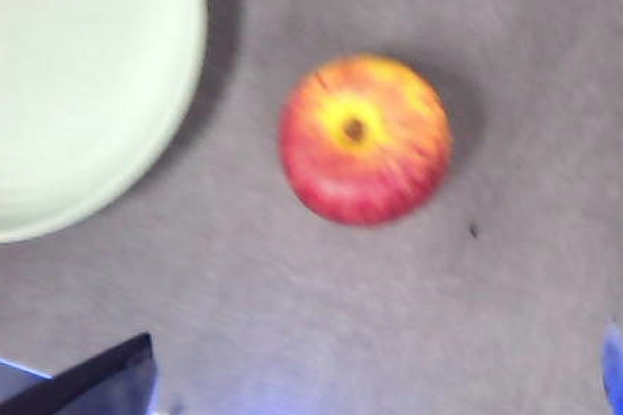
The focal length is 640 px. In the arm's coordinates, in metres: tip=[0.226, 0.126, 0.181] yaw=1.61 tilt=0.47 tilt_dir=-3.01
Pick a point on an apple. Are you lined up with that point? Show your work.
Apple: pixel (364, 126)
Spot straight below the gripper: (399, 319)
Error right in the image ≈ -0.013 m
Error up in the image ≈ 0.077 m
Image right, in the arm's axes = (cos(yaw), sin(yaw)) = (cos(1.61), sin(1.61)) = (-0.039, 0.999)
Image up, in the arm's axes = (-sin(yaw), cos(yaw)) = (-0.999, -0.039)
Move = error right × image right + error up × image up = -0.013 × (-0.039, 0.999) + 0.077 × (-0.999, -0.039) = (-0.076, -0.016) m
Target = tip + move = (0.226, 0.126) + (-0.076, -0.016) = (0.150, 0.110) m
Length of the move = √((-0.076)² + (-0.016)²) = 0.078 m
Lined up (within 0.02 m)? 0.078 ≥ 0.02, so no
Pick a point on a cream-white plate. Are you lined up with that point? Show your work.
Cream-white plate: pixel (65, 5)
Spot straight below the gripper: (399, 319)
Error right in the image ≈ -0.164 m
Error up in the image ≈ 0.151 m
Image right, in the arm's axes = (cos(yaw), sin(yaw)) = (cos(1.61), sin(1.61)) = (-0.039, 0.999)
Image up, in the arm's axes = (-sin(yaw), cos(yaw)) = (-0.999, -0.039)
Move = error right × image right + error up × image up = -0.164 × (-0.039, 0.999) + 0.151 × (-0.999, -0.039) = (-0.144, -0.170) m
Target = tip + move = (0.226, 0.126) + (-0.144, -0.170) = (0.082, -0.044) m
Length of the move = √((-0.144)² + (-0.170)²) = 0.223 m
Lined up (within 0.02 m)? 0.223 ≥ 0.02, so no
